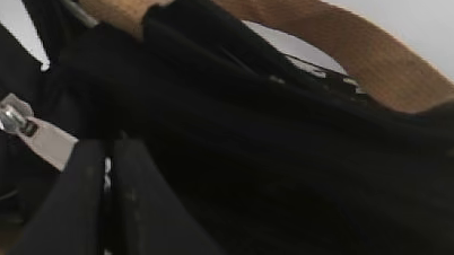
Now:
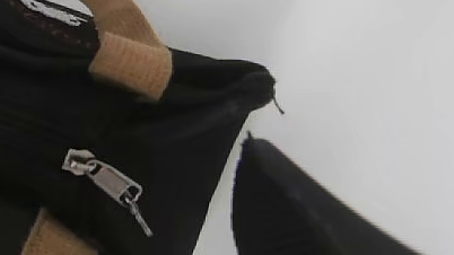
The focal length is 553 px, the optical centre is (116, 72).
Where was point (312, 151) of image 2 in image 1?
out of view
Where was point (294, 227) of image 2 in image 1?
on the gripper
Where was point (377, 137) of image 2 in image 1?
out of view
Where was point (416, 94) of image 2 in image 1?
out of view
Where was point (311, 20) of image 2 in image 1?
out of view
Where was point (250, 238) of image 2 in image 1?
on the gripper
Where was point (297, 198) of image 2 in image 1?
on the gripper
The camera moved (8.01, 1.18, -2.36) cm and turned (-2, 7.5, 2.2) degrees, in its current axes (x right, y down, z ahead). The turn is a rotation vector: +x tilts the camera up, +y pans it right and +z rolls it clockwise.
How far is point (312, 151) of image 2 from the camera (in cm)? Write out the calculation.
Match in image 1: out of view, so can't triangulate
Estimated depth ≈ 34.4 cm
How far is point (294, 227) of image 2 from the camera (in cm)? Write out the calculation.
Match in image 1: it moves with the camera, so can't triangulate
Estimated depth ≈ 8.9 cm
